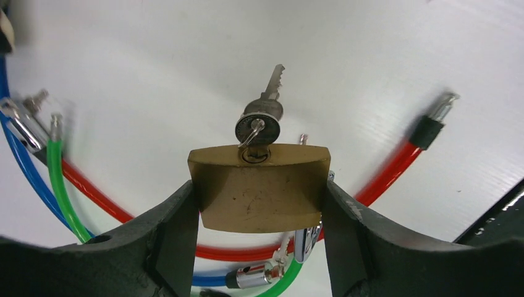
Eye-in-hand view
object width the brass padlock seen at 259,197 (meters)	0.06
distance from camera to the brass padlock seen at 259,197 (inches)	5
